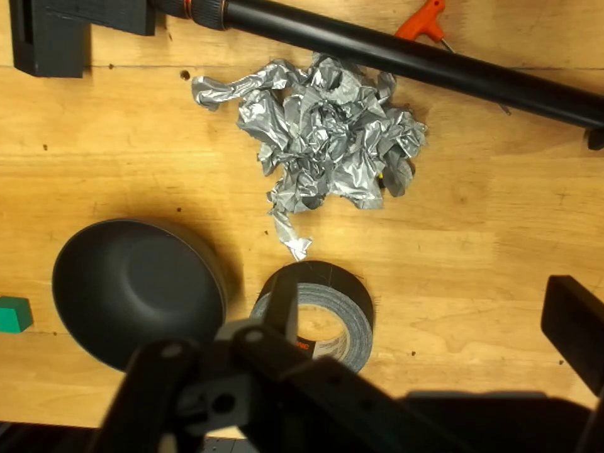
the spot at pixel 555,197 depth (centimeters) = 41.7
the spot at pixel 170,302 depth (centimeters) = 52.7
the spot at pixel 411,31 depth (centimeters) = 37.3
the spot at pixel 346,46 depth (centimeters) = 36.3
the spot at pixel 242,332 depth (centimeters) = 11.6
the spot at pixel 465,324 depth (centimeters) = 48.5
the spot at pixel 3,54 observed depth (centimeters) = 45.2
